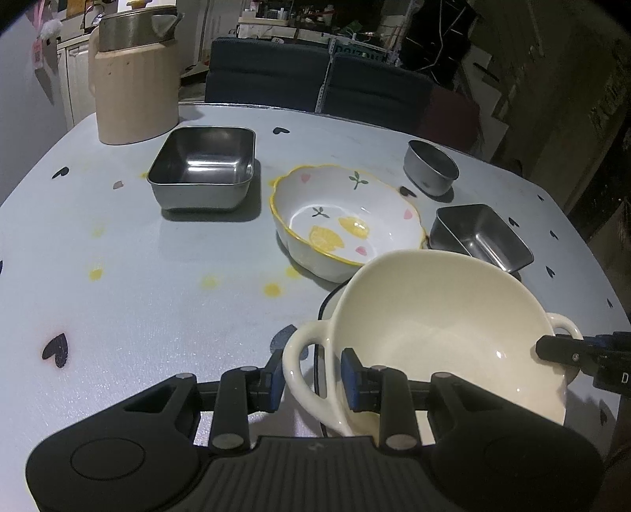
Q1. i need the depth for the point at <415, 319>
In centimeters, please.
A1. 22.5 centimeters

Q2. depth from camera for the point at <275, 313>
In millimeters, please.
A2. 240 millimeters

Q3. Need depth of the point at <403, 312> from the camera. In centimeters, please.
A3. 22.1 centimeters

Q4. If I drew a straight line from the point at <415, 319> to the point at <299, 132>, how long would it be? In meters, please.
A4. 0.384 meters

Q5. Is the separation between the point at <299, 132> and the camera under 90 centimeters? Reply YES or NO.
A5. YES

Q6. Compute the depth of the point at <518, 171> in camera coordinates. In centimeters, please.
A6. 229.8 centimeters

